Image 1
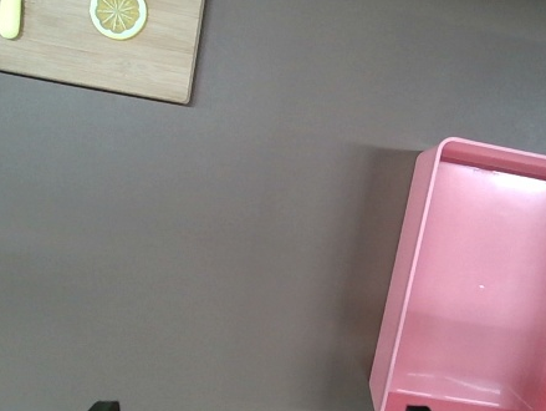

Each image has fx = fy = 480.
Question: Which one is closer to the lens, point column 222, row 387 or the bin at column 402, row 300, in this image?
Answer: bin at column 402, row 300

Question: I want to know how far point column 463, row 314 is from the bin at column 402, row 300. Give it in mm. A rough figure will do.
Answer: 140

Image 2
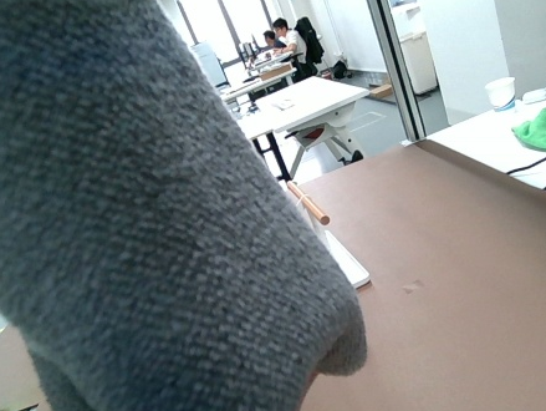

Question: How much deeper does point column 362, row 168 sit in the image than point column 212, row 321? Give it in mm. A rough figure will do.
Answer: 1106

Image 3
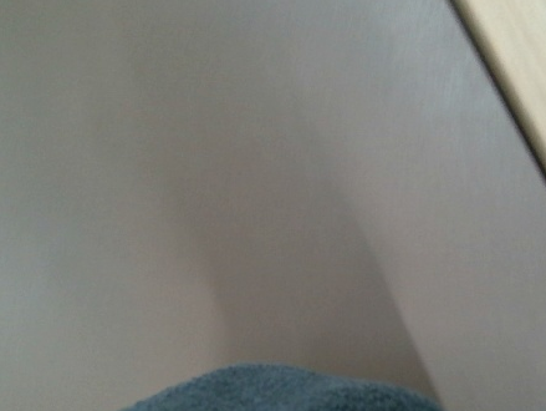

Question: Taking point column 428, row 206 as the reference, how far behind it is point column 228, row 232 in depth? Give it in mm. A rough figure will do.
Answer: 36

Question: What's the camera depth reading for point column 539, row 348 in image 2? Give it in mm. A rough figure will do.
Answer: 475

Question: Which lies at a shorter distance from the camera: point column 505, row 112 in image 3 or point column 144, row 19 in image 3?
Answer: point column 505, row 112 in image 3

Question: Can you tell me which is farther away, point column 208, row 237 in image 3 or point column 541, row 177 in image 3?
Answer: point column 208, row 237 in image 3

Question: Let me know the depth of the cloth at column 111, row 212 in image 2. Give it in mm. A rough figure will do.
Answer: 92

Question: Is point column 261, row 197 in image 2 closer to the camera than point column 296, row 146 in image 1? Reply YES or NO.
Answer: YES

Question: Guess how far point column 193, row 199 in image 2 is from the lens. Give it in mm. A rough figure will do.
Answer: 99

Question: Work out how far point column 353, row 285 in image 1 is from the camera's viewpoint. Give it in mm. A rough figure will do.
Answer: 582

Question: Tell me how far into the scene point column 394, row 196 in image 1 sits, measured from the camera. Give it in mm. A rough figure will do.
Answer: 573

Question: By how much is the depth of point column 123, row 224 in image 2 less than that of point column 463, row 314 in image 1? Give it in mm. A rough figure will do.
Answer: 490

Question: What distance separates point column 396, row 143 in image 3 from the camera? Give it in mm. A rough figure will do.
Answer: 220

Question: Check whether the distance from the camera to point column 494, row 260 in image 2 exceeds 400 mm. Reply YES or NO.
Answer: YES

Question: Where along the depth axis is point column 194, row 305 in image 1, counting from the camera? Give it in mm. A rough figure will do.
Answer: 586

